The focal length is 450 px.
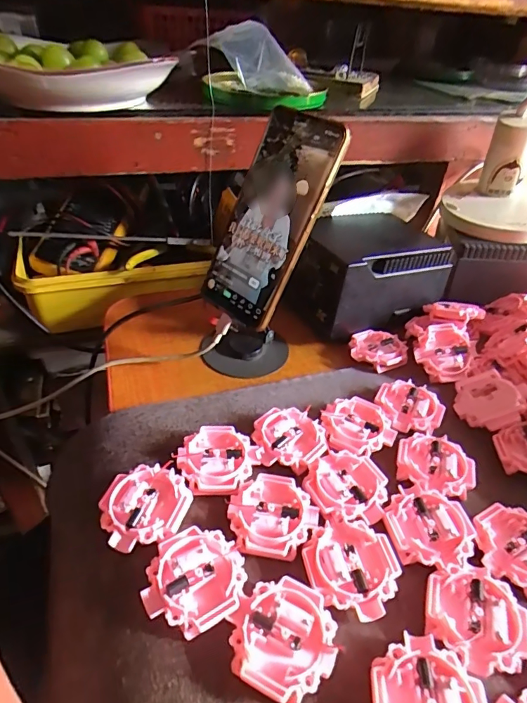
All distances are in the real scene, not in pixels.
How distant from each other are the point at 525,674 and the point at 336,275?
306 mm

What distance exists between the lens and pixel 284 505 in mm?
283

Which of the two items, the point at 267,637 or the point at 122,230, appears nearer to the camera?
the point at 267,637

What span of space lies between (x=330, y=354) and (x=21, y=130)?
0.332 meters

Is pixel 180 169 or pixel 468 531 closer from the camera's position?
pixel 468 531

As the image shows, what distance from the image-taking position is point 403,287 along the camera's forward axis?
17.23 inches

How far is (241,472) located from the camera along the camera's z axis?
0.300m

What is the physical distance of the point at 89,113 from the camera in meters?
0.382

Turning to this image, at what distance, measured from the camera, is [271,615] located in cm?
23.1

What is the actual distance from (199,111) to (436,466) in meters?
0.368

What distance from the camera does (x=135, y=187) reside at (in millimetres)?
577

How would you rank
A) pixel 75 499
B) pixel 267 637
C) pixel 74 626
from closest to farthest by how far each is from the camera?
1. pixel 267 637
2. pixel 74 626
3. pixel 75 499

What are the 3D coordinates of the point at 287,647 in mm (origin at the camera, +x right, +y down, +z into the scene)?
(12, 148, 224)

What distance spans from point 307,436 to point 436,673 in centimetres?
15.5

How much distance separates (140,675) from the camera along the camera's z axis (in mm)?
220

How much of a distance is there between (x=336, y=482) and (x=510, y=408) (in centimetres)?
15.7

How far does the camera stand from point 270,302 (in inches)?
13.97

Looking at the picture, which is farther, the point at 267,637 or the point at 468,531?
the point at 468,531

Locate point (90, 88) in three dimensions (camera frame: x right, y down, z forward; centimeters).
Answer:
(-13.7, -20.8, 35.4)

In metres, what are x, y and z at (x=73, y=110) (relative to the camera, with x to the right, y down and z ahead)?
(-0.158, -0.200, 0.372)

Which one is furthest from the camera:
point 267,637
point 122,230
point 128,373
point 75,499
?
point 122,230

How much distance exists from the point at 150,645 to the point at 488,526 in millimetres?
211

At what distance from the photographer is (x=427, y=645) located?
0.228 meters
